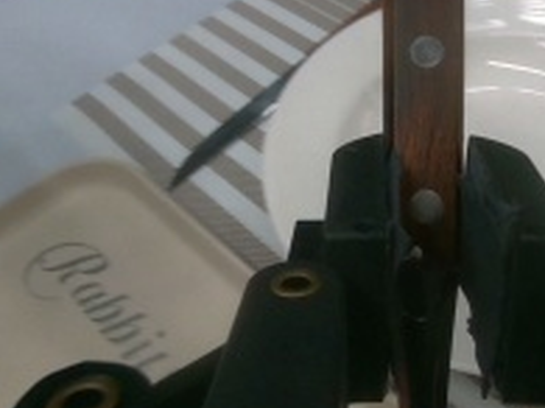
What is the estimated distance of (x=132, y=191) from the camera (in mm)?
304

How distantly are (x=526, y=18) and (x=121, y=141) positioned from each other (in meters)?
0.22

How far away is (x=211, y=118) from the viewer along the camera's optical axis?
33.3 centimetres

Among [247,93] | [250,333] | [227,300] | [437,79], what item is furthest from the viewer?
[247,93]

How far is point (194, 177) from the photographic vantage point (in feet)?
1.02

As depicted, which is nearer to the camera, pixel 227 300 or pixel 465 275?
pixel 465 275

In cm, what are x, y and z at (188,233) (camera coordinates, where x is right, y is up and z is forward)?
(-3.5, -1.2, 27.8)

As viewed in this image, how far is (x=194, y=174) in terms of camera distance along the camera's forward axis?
311mm

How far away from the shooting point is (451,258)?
0.09 metres

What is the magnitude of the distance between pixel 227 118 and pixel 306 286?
265 millimetres

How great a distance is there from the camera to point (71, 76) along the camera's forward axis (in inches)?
14.98

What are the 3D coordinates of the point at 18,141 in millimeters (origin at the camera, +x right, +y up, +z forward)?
(-136, 35, 354)

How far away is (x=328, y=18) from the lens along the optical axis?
0.37 m

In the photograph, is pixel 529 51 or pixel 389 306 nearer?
pixel 389 306

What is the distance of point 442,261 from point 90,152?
27.9 centimetres

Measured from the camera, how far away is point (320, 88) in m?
0.28

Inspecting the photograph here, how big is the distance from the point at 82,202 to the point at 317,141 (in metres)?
0.12
